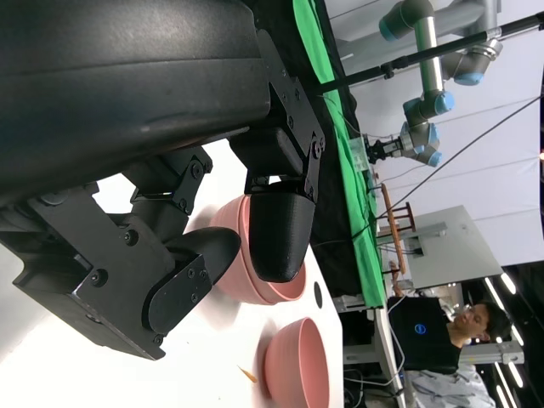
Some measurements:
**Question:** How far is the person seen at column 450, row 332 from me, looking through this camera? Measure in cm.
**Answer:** 179.9 centimeters

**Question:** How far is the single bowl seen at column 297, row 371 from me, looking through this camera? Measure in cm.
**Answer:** 36.9 centimeters

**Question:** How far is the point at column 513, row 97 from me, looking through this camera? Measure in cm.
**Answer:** 211.2 centimeters

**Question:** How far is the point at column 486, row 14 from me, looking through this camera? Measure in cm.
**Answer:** 195.8 centimeters

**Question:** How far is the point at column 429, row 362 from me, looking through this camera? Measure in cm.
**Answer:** 172.0 centimeters

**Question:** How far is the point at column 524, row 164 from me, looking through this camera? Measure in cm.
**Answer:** 233.7 centimeters

